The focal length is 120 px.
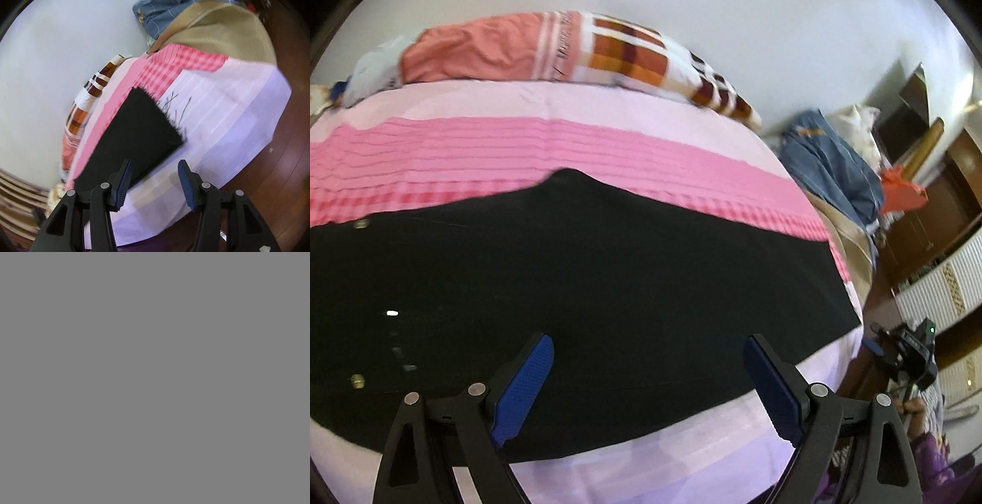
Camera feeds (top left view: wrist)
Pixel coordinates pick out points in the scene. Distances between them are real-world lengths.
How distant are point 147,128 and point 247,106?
0.155 m

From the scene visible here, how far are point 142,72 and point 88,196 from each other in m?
0.313

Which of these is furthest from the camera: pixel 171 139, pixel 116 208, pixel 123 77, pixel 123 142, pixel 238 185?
pixel 123 77

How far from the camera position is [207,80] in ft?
0.487

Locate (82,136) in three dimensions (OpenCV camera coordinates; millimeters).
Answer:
(-426, 27, 617)

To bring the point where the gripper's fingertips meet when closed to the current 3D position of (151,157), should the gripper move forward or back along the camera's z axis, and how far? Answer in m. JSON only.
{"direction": "forward", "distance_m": 0.043}

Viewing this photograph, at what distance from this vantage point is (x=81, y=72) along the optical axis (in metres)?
0.574

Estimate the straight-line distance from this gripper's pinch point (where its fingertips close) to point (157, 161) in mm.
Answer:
35

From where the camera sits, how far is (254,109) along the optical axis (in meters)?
0.107

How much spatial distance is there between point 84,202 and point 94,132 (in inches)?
16.80

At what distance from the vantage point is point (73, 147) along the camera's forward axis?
0.648m

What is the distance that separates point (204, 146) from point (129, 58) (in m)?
0.669

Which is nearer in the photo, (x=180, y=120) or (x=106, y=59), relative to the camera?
(x=180, y=120)

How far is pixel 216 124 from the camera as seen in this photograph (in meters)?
0.130

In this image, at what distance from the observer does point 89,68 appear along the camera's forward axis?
23.09 inches

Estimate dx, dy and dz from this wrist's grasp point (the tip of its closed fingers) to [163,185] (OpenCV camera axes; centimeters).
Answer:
(1.1, 3.6, 2.0)

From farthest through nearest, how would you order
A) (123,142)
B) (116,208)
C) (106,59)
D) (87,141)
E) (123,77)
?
(106,59) > (87,141) > (123,77) > (123,142) > (116,208)

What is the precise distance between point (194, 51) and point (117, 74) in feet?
1.225

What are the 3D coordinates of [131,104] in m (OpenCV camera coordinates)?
(-0.054, -0.061, 0.265)

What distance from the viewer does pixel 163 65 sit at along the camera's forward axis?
0.233 metres

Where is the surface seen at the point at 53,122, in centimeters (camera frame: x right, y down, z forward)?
(-73.3, -6.9, 62.8)

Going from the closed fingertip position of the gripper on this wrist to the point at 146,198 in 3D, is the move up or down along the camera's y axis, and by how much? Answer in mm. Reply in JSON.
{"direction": "down", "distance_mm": 62}

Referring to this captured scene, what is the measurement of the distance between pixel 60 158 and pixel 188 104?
1127 mm

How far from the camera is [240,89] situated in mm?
122

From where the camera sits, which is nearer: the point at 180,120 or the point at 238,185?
the point at 238,185

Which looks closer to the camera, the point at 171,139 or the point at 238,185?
the point at 238,185

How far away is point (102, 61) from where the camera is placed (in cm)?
59.8
